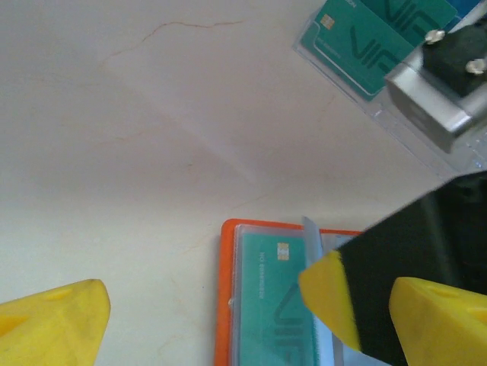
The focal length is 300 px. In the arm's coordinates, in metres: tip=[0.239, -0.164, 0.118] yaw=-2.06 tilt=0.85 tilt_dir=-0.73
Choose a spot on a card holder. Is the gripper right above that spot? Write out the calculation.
Card holder: pixel (226, 297)
Where the gripper would land: (205, 296)
Offset right in the image ≈ 0.012 m
Offset up in the image ≈ -0.001 m
Image right, in the arm's axes = (cos(yaw), sin(yaw)) = (cos(-2.06), sin(-2.06)) = (-0.470, -0.883)
Image up, in the arm's axes = (-sin(yaw), cos(yaw)) = (0.883, -0.470)
Move = offset right · image right + offset up · image up = 0.012 · (-0.470, -0.883) + (-0.001) · (0.883, -0.470) = (-0.007, -0.010) m
New position = tip + move = (0.239, -0.164) + (-0.007, -0.010) = (0.232, -0.174) m
Length of the move = √((-0.007)² + (-0.010)²) = 0.012 m
Lined up (within 0.02 m)? 0.012 < 0.02, so yes
